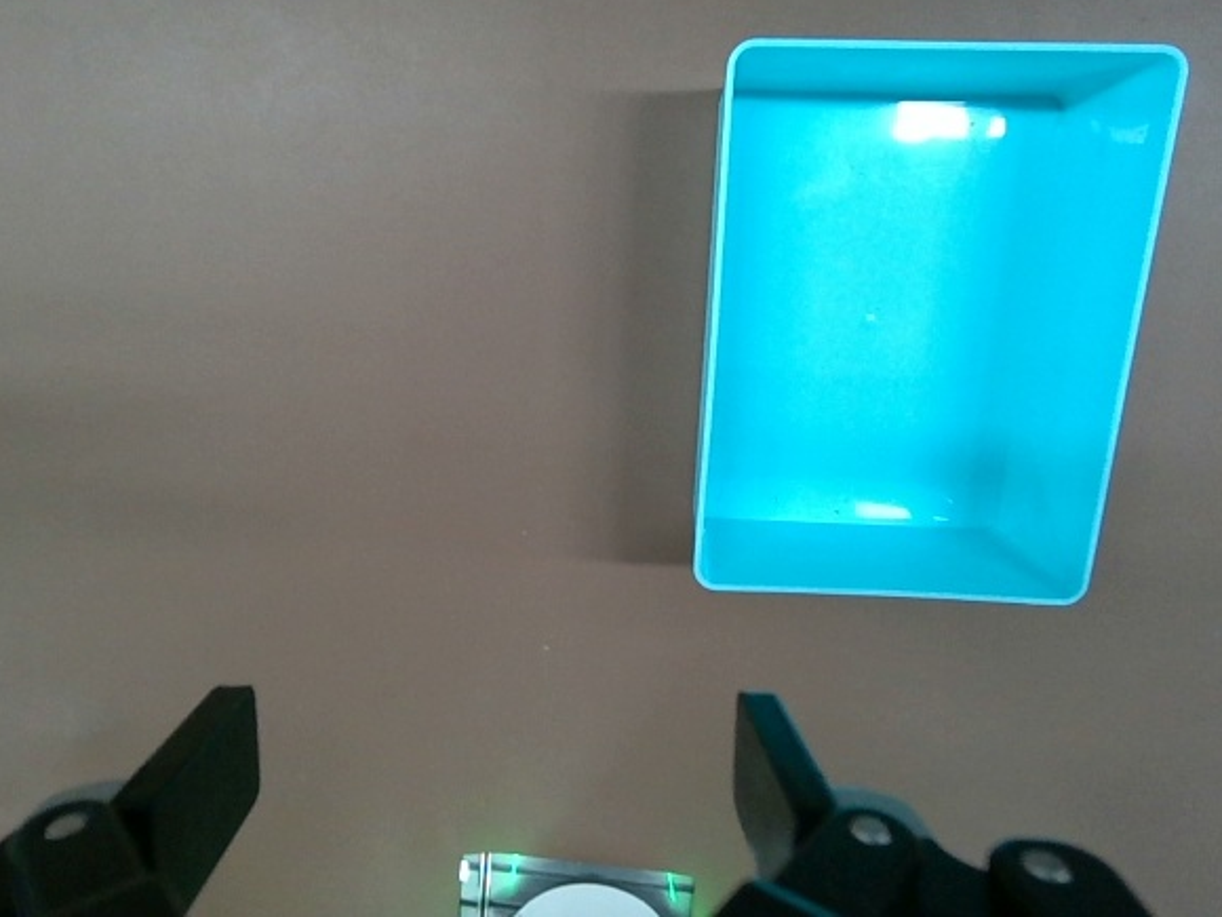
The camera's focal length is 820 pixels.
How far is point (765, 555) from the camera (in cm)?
54.5
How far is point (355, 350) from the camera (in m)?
0.59
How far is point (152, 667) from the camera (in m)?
0.66
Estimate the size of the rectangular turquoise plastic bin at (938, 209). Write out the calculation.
Physical size ≈ 31.6 cm
Edge pixels: (920, 596), (956, 42)
Apparent size = √((956 - 920)² + (596 - 42)²) = 555 px
